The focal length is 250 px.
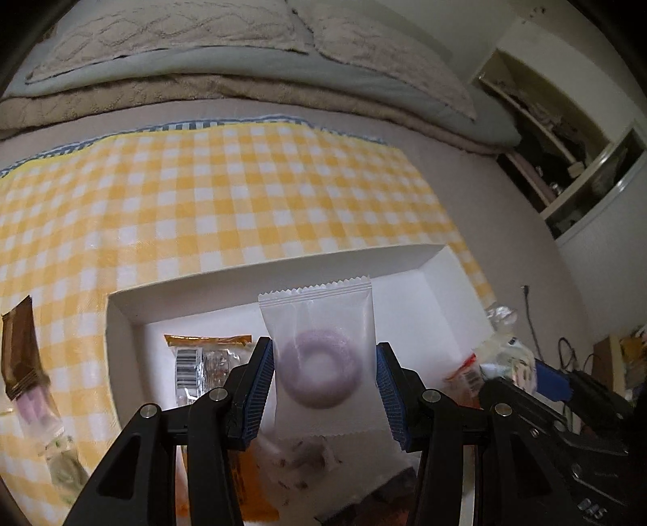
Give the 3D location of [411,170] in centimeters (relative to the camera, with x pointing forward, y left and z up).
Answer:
(38.2, -15.1, 18.9)

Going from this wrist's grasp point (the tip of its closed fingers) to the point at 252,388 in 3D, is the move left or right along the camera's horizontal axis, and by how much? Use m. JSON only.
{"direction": "left", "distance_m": 0.024}

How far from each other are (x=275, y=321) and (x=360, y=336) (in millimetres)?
42

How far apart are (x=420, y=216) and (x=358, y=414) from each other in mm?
283

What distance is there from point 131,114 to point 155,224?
0.979 ft

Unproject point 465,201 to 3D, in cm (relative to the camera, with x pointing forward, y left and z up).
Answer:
(45.7, -30.2, 17.1)

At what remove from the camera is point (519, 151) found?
2.553 ft

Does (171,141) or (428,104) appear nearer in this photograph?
(171,141)

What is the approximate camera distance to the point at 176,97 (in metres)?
0.308

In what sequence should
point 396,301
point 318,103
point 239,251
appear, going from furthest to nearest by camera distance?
1. point 318,103
2. point 396,301
3. point 239,251

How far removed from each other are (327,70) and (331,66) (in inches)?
0.59

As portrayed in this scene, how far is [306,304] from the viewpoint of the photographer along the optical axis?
0.417 feet

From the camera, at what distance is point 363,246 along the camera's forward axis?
0.250 m

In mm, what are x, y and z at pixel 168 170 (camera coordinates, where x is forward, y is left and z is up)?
(204, 151, 112)

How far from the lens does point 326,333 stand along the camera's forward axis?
120 millimetres

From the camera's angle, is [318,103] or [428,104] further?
[428,104]

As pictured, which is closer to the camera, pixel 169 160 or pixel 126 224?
pixel 126 224

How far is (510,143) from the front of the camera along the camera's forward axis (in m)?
0.731

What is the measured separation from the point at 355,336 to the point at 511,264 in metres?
0.475

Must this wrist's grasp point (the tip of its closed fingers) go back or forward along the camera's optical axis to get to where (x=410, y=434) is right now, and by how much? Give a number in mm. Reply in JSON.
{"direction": "back", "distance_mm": 67}

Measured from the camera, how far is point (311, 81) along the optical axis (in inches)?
15.49

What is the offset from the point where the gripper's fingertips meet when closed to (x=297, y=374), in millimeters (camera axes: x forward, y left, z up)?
(-15, 11, -8)

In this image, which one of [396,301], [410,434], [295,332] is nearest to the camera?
[410,434]

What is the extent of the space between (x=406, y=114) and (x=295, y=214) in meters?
0.530

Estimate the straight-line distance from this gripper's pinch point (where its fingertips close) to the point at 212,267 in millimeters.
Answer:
106

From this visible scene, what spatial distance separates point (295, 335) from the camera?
0.121 meters

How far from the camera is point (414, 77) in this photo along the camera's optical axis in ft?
1.583
